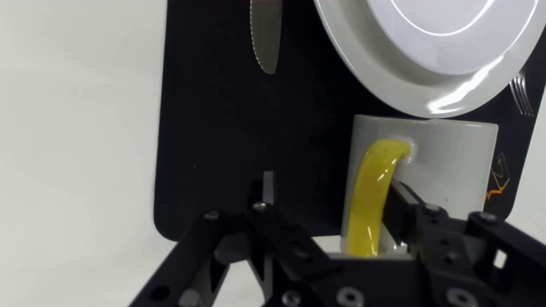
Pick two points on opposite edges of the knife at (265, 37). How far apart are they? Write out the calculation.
Real size ≈ 1.9 cm
Edges: (251, 37), (280, 37)
Size in the image = 280 − 251 = 29 px
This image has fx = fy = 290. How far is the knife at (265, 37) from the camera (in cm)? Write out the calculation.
Distance = focal length × real size ÷ size in the image = 290 × 1.9 ÷ 29 = 19.0 cm
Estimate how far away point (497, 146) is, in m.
0.293
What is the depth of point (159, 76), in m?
0.169
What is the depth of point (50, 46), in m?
0.149
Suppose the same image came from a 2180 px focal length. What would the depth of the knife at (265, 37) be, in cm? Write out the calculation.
Distance = focal length × real size ÷ size in the image = 2180 × 1.9 ÷ 29 = 142.8 cm
